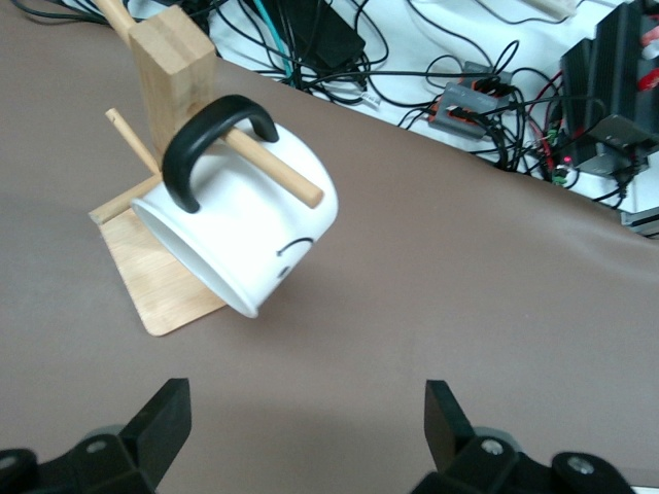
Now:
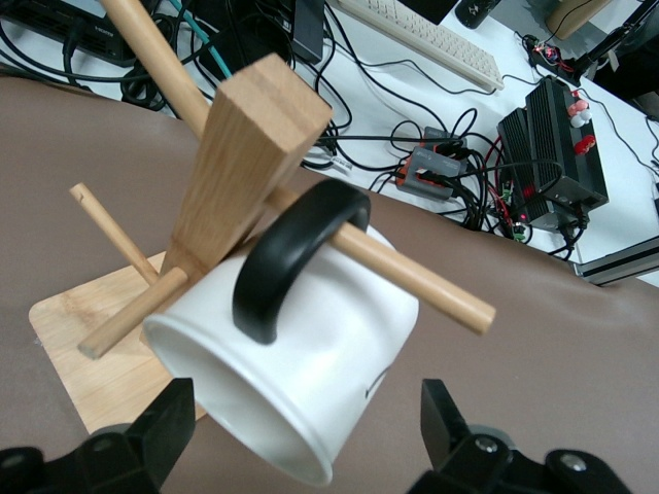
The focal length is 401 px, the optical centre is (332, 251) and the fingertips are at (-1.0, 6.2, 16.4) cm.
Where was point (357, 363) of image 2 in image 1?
[264, 230]
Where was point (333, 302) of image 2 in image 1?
[242, 189]
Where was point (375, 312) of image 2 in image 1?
[276, 198]
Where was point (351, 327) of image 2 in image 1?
[257, 206]
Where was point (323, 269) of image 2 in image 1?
[239, 166]
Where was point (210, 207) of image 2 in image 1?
[159, 118]
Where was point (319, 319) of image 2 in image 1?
[232, 200]
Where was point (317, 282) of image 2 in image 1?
[232, 175]
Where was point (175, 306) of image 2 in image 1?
[149, 192]
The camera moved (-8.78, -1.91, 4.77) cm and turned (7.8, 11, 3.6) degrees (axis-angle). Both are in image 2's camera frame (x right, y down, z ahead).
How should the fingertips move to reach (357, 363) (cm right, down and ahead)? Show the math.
In image 1: (264, 230)
Lens distortion: small
With the camera's turn undone = (264, 230) rotated by (-7.8, -11, -3.6) degrees = (181, 292)
Disparity in x = 181 - 357 = -176 px
Pixels from centre = 181 - 332 = -151 px
Depth = (focal length × move right - pixels from centre × move ahead) / disparity = (401 × (-8.78) - (-151) × 4.77) / (-176) = (-3520.78 - (-720.27)) / (-176) = -2800.51 / (-176) = 15.9 cm
Right of the camera = (x - centre x) × depth / focal length = (357 - 332) × 15.9 / 401 = 1.0 cm
Down from the camera = (y - centre y) × depth / focal length = (363 - 251) × 15.9 / 401 = 4.4 cm
From the fingertips = (right, down, depth) - fingertips = (1.0, 4.4, 15.9) - (-1.0, 6.2, 16.4) = (2.0, -1.8, -0.5) cm
Would the fingertips close on that exact spot? maybe
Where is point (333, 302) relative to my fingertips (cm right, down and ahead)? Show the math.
In image 1: (242, 189)
Lens distortion: small
With the camera's turn undone = (242, 189) rotated by (-7.8, -11, -3.6) degrees = (156, 251)
Disparity in x = 156 - 333 = -177 px
Pixels from centre = 156 - 332 = -176 px
Depth = (focal length × move right - pixels from centre × move ahead) / disparity = (401 × (-8.78) - (-176) × 4.77) / (-177) = (-3520.78 - (-839.52)) / (-177) = -2681.26 / (-177) = 15.1 cm
Right of the camera = (x - centre x) × depth / focal length = (333 - 332) × 15.1 / 401 = 0.0 cm
Down from the camera = (y - centre y) × depth / focal length = (302 - 251) × 15.1 / 401 = 1.9 cm
From the fingertips = (right, down, depth) - fingertips = (0.0, 1.9, 15.1) - (-1.0, 6.2, 16.4) = (1.0, -4.3, -1.3) cm
Would the fingertips close on that exact spot? no
